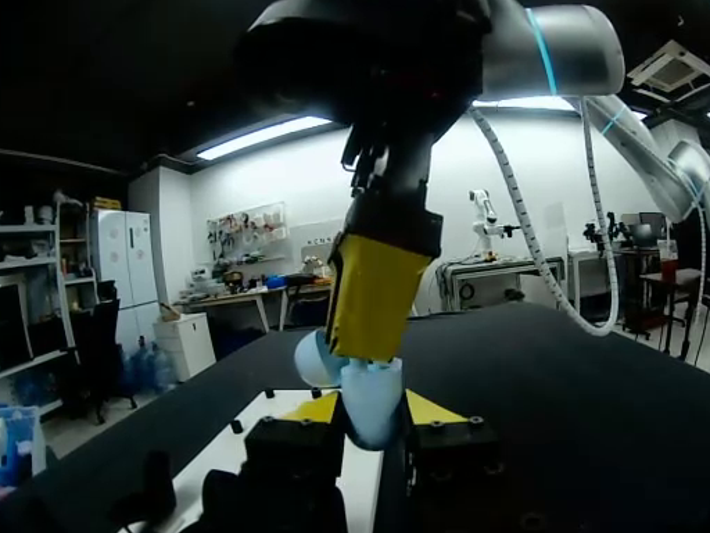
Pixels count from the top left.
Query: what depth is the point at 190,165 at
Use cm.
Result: It's 353.4 cm away.
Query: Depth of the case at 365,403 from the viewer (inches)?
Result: Somewhere near 3.7 in.
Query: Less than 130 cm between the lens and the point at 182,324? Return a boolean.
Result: false
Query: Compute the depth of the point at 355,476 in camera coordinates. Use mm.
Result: The point at 355,476 sits about 166 mm away.
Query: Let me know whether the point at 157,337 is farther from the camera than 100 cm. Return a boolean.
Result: true
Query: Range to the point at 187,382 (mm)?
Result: About 406 mm.
